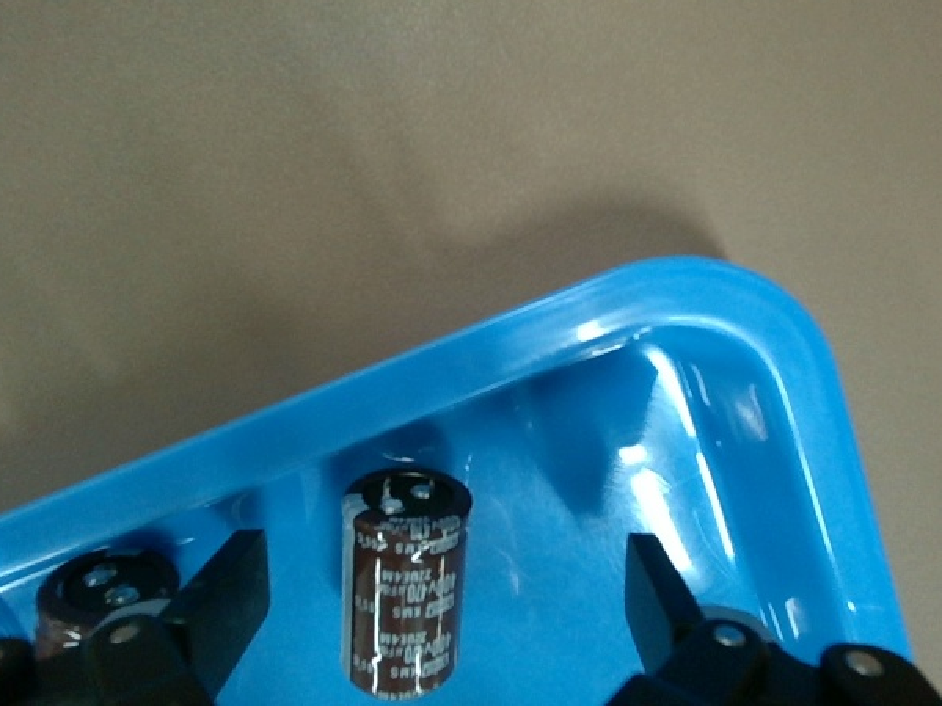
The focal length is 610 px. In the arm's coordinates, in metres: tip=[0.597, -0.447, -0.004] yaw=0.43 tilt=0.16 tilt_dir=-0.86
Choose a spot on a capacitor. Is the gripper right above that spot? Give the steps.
Capacitor: at (405, 513)
Going straight down, the gripper lands at: (447, 566)
Offset right in the image: about -0.008 m
Offset up in the image: about 0.031 m
Image right, in the arm's axes = (cos(yaw), sin(yaw)) = (cos(0.43), sin(0.43)) = (0.909, 0.417)
Image up, in the arm's axes = (-sin(yaw), cos(yaw)) = (-0.417, 0.909)
Move = offset right * image right + offset up * image up = -0.008 * (0.909, 0.417) + 0.031 * (-0.417, 0.909) = (-0.020, 0.025) m
Goal = tip + move = (0.597, -0.447) + (-0.020, 0.025) = (0.577, -0.422) m
Length of the move = sqrt((-0.020)^2 + 0.025^2) = 0.032 m
Lined up (within 0.02 m)? 0.032 >= 0.02, so no
